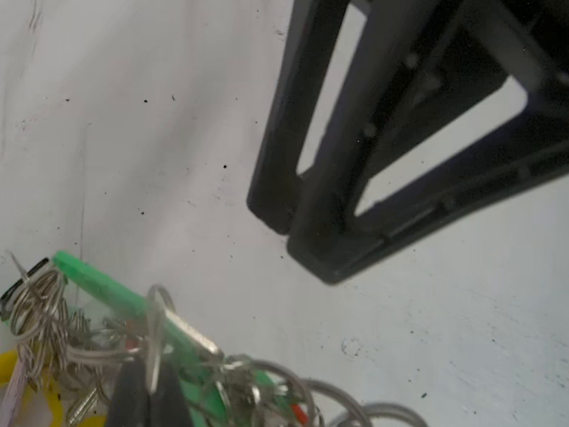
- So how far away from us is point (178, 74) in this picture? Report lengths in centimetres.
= 32.3
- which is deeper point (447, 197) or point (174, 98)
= point (174, 98)
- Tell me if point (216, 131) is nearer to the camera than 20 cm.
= No.
